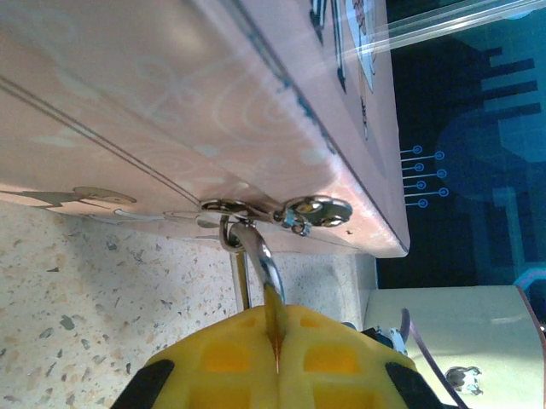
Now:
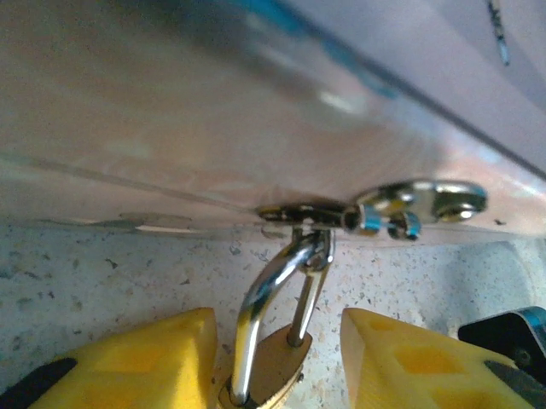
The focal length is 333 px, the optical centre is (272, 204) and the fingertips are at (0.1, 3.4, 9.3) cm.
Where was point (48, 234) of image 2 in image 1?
out of view
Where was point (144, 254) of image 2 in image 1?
[13, 233]
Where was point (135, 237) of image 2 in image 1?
[5, 213]
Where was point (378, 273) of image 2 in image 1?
[235, 288]
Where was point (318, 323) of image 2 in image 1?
[178, 328]
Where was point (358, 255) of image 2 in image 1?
[222, 269]
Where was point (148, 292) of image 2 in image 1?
[8, 275]
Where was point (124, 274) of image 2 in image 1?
out of view
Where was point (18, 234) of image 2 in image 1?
out of view
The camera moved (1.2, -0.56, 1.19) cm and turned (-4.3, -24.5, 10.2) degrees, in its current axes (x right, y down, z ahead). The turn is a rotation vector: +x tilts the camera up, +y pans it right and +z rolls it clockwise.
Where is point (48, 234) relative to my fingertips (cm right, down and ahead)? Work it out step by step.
Match in image 1: out of view, so can't triangulate
Depth ≈ 8.0 cm
Right of the camera = (x - centre x) * depth / focal length = (48 - 272) * 8.0 / 333 = -5.4 cm
Down from the camera = (y - centre y) * depth / focal length = (234 - 204) * 8.0 / 333 = 0.7 cm
Offset = (right, down, depth) - fingertips = (-5.4, 0.7, 8.0) - (0.1, 3.4, 9.3) = (-5.5, -2.7, -1.3) cm
Is that point where the fingertips would close? no
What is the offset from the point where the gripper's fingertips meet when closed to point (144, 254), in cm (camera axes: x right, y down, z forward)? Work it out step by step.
Match in image 1: (13, 233)
Lens distortion: small
Without the rotation = (13, 233) rotated by (4.3, 24.5, -10.2) degrees = (198, 230)
Disparity in x = 198 - 144 = 54 px
Pixels from centre = 198 - 272 = -74 px
Depth = (focal length * move right - pixels from centre * move ahead) / disparity = (333 * 1.2 - (-74) * 1.19) / 54 = (399.6 - (-88.06)) / 54 = 487.66 / 54 = 9.0 cm
Right of the camera = (x - centre x) * depth / focal length = (144 - 272) * 9.0 / 333 = -3.5 cm
Down from the camera = (y - centre y) * depth / focal length = (254 - 204) * 9.0 / 333 = 1.4 cm
Offset = (right, down, depth) - fingertips = (-3.5, 1.4, 9.0) - (0.1, 3.4, 9.3) = (-3.6, -2.0, -0.3) cm
Is that point where the fingertips would close? no
